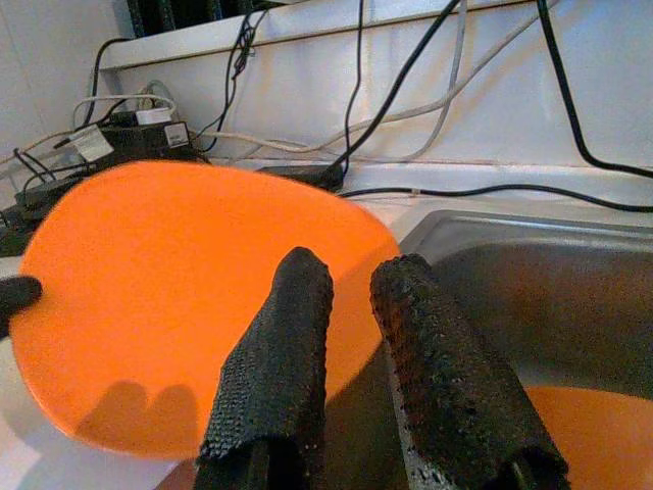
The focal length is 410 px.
Out of the surface at (x=340, y=100) and the surface at (x=63, y=411), the one further from the camera is the surface at (x=340, y=100).
Of the two, the surface at (x=569, y=285) and the surface at (x=522, y=156), the farther is the surface at (x=522, y=156).
Between the surface at (x=607, y=64) and the surface at (x=551, y=163), the object deeper in the scene is the surface at (x=551, y=163).
